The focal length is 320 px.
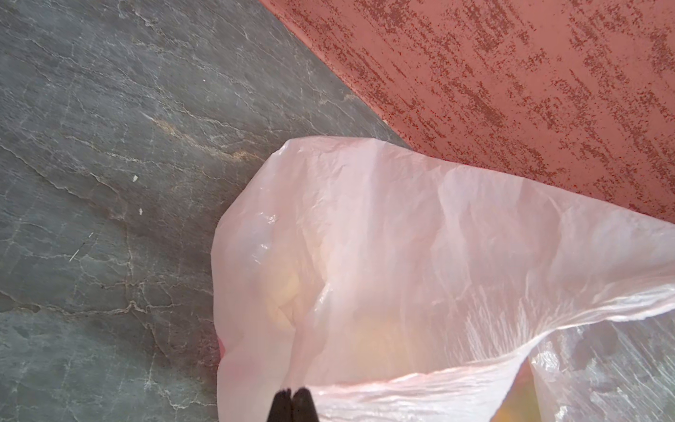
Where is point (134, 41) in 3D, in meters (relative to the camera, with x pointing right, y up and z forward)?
(-0.209, 0.162, 0.310)

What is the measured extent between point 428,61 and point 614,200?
1.515 feet

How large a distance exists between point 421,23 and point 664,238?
44.7cm

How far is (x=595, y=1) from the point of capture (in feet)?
1.582

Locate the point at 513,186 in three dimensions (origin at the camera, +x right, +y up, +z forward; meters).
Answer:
(0.099, 0.013, 0.203)

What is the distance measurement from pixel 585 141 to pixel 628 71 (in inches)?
4.62

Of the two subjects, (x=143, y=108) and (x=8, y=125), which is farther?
(x=143, y=108)

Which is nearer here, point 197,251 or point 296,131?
point 197,251

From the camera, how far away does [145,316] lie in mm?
221

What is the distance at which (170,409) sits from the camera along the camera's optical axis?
0.690 feet

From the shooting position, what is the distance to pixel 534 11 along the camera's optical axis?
0.496 meters

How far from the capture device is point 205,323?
0.251m

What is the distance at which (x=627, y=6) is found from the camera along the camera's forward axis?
19.04 inches

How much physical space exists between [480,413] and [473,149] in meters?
0.597

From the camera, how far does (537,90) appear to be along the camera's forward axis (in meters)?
0.573

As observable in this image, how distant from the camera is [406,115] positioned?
633 millimetres

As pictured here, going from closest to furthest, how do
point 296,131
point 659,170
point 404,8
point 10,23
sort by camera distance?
1. point 10,23
2. point 296,131
3. point 404,8
4. point 659,170

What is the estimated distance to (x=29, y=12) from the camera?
0.247 meters

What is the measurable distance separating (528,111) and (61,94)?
652mm

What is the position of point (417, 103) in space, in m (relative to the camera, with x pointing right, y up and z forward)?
(0.137, 0.178, 0.614)

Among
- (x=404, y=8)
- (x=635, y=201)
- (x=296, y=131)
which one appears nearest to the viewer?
(x=296, y=131)

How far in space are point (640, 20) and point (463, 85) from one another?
0.207 meters
